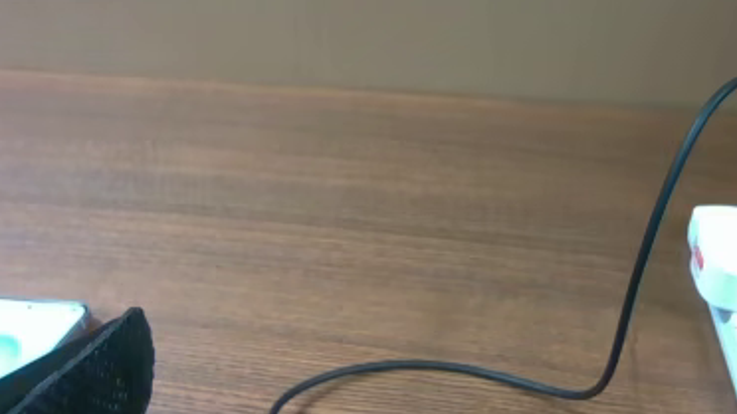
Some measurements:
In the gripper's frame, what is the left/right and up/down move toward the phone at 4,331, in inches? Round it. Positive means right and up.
(-9, -7)

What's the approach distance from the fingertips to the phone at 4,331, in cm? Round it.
18

